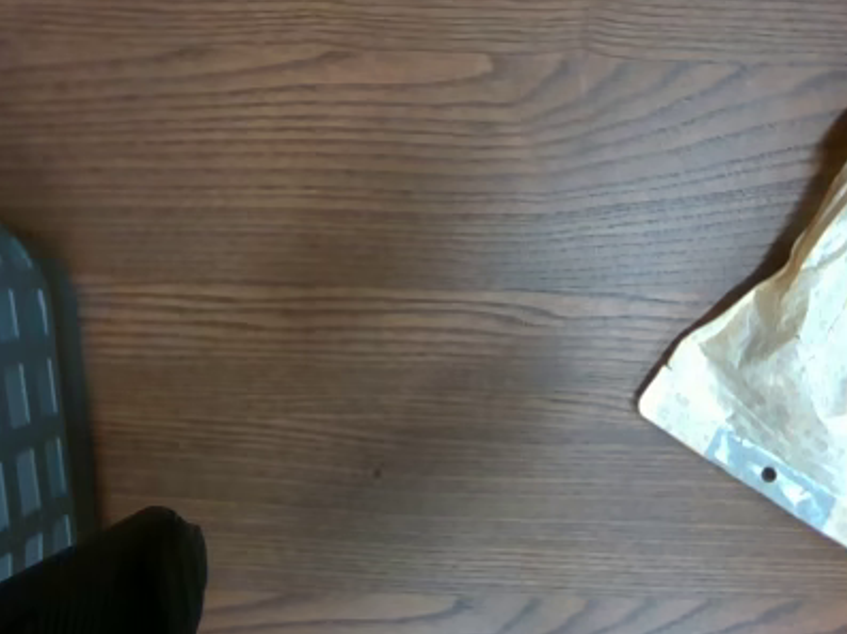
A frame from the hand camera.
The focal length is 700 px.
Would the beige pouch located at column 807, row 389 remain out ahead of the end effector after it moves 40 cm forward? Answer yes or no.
no
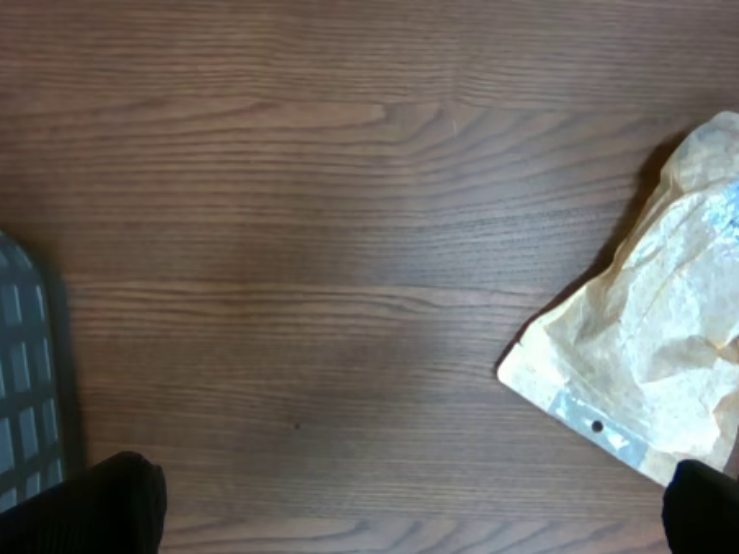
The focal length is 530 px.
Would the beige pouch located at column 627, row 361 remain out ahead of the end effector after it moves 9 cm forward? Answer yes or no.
yes
